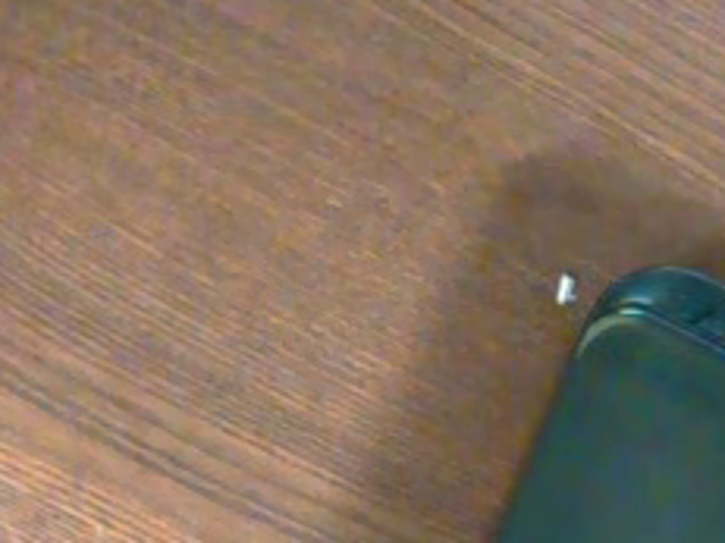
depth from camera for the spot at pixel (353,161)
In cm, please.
Looks like 33.0 cm.
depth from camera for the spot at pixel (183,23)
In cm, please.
Looks like 33.4 cm.
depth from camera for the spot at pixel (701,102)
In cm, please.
Looks like 34.5 cm.
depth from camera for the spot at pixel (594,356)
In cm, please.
Looks like 32.0 cm.
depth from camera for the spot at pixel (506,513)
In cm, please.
Looks like 30.9 cm.
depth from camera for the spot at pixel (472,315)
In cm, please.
Looks like 32.3 cm.
